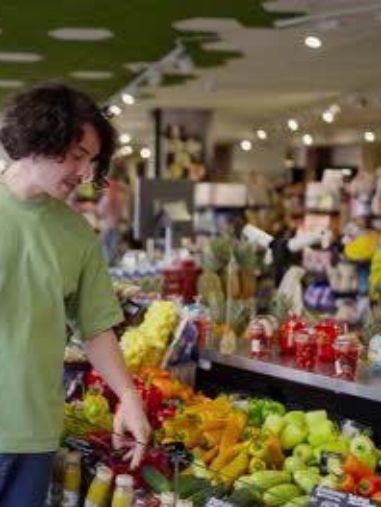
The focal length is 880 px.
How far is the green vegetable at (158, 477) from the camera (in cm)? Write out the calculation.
Opposite edges: (141, 468), (171, 490)
True size ≈ 10.0 cm
Size in the image = √((171 − 141)² + (490 − 468)²) = 37 px
Distance from the camera = focal length × true size / size in the image = 880 × 10.0 / 37 = 237.8 cm
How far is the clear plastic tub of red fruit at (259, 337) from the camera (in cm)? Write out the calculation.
Opposite edges: (261, 318), (257, 357)
True size ≈ 18.6 cm
Size in the image = √((261 − 257)² + (357 − 318)²) = 39 px
Distance from the camera = focal length × true size / size in the image = 880 × 18.6 / 39 = 419.7 cm
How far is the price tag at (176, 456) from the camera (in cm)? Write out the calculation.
Opposite edges: (166, 456), (192, 456)
True size ≈ 6.9 cm
Size in the image = 192 − 166 = 26 px
Distance from the camera = focal length × true size / size in the image = 880 × 6.9 / 26 = 233.5 cm
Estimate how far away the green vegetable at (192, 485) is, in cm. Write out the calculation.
Opposite edges: (178, 486), (210, 486)
True size ≈ 8.3 cm
Size in the image = 210 − 178 = 32 px
Distance from the camera = focal length × true size / size in the image = 880 × 8.3 / 32 = 228.3 cm
